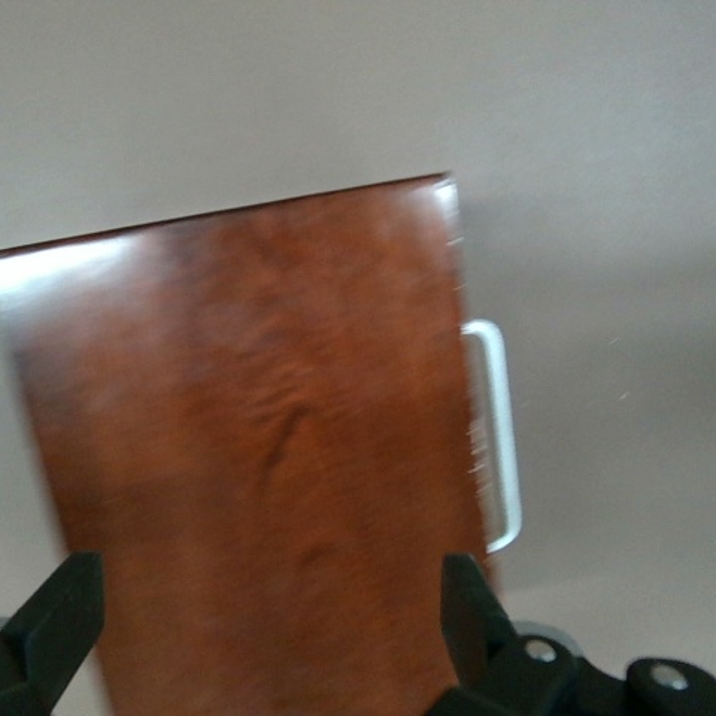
The lateral correction needed for the box at (257,446) is to the left.
The TCP must translate sideways to align with the handle at (498,434), by 196 mm right.
